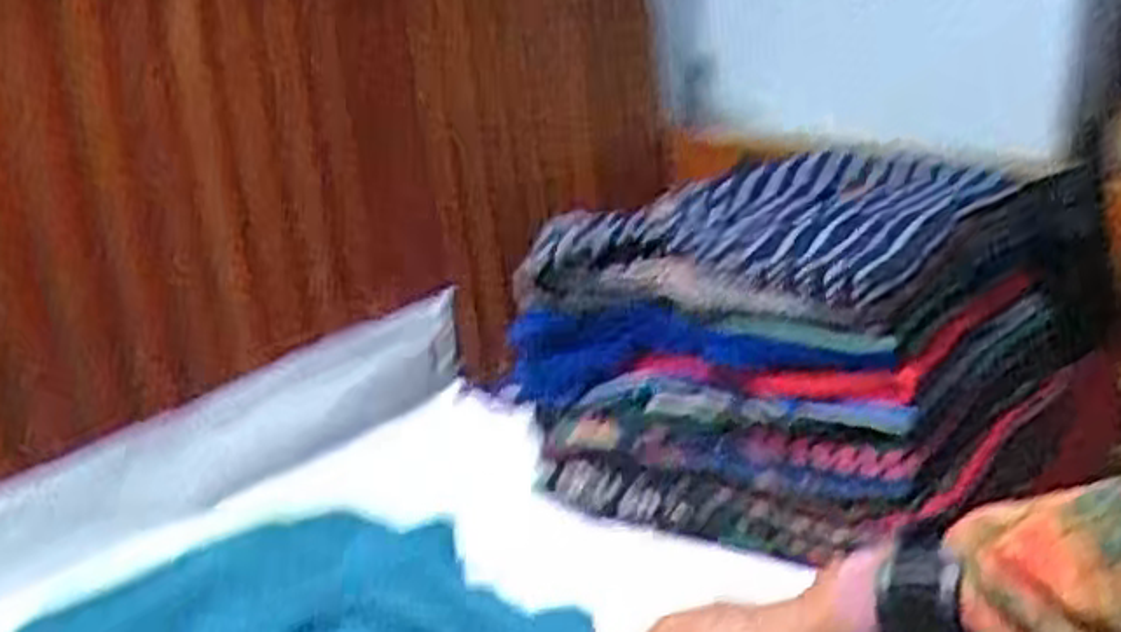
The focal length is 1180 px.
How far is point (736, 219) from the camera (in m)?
0.91
